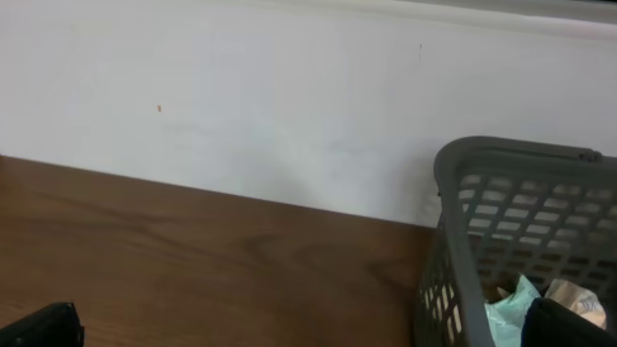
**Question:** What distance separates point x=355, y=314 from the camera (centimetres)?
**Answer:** It's about 59.5 cm away.

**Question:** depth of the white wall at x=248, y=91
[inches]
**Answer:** I'd estimate 23.1 in.

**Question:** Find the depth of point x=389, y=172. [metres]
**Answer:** 0.658 m or so.

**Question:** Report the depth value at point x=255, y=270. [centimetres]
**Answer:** Approximately 63.0 cm.

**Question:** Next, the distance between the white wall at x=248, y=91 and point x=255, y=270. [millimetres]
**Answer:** Somewhere around 270 mm.

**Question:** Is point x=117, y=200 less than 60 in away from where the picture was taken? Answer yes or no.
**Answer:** yes

